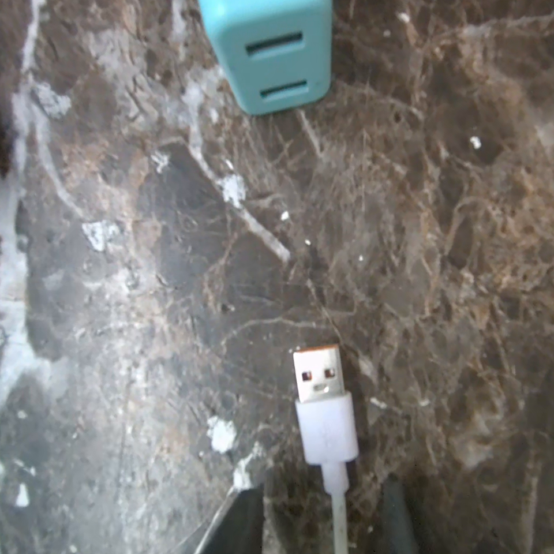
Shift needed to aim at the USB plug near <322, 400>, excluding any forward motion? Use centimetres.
0.1 centimetres left, then 1.7 centimetres up
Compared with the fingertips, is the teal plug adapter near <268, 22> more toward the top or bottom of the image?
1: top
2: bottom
1
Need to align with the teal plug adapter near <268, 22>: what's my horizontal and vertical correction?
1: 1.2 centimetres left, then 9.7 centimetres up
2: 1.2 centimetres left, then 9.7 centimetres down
1
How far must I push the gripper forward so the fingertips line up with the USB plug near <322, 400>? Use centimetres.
1.7 centimetres
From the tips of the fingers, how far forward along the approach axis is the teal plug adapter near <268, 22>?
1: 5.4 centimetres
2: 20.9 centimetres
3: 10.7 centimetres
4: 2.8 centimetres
4
